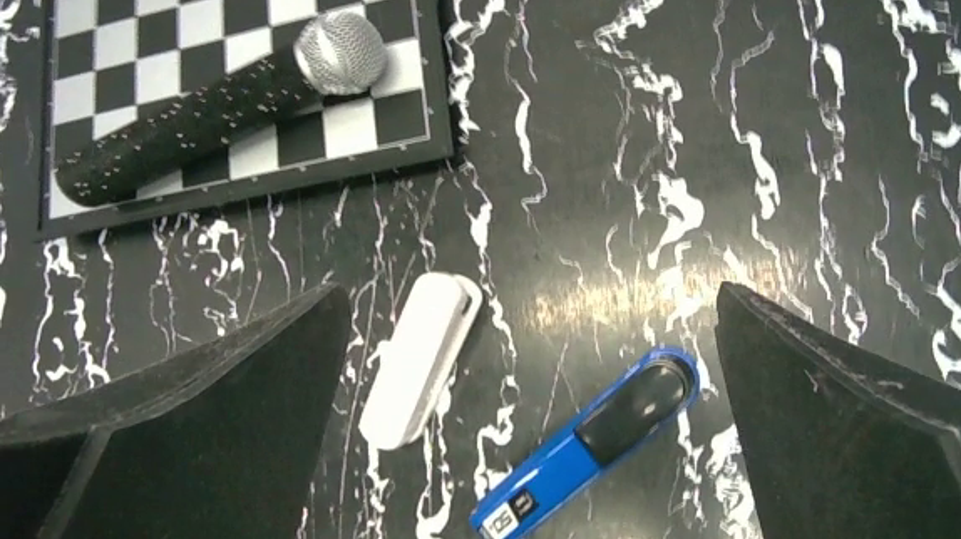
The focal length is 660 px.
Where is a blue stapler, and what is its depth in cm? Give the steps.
Pixel: (657, 387)
Endpoints: (568, 425), (605, 470)
Apparent size = sqrt((605 - 568)^2 + (470 - 425)^2) = 58 px
Actual size ≈ 2.9 cm
Distance = focal length * actual size / apparent size = 660 * 2.9 / 58 = 33.0 cm
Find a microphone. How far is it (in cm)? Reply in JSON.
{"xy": [337, 57], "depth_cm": 39.2}
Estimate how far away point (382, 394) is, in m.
0.372
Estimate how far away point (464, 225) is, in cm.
42.7
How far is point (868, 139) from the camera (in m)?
0.391
